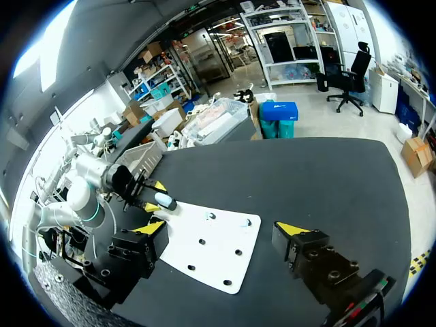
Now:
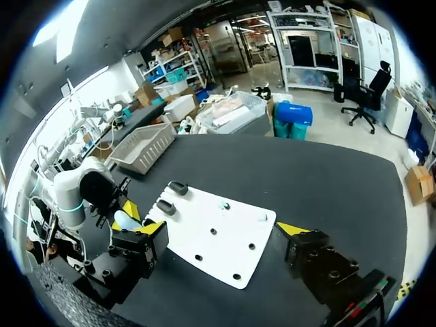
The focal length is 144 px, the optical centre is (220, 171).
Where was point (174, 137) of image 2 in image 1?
[162, 155]
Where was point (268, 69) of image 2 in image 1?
[251, 71]
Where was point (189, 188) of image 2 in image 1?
[178, 202]
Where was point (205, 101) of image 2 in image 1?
[190, 113]
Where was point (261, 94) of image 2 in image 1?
[243, 97]
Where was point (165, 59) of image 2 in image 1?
[148, 76]
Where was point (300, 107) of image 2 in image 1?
[284, 104]
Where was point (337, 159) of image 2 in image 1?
[321, 152]
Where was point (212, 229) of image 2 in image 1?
[200, 240]
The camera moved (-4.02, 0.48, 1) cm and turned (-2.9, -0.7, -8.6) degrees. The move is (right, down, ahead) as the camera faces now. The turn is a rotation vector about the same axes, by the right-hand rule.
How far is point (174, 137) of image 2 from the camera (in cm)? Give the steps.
In image 1: (162, 155)
Lens distortion: too large to triangulate
Estimated depth ≈ 61.3 cm
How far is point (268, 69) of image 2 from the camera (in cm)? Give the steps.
In image 1: (251, 71)
Lens distortion: too large to triangulate
Estimated depth ≈ 369.5 cm
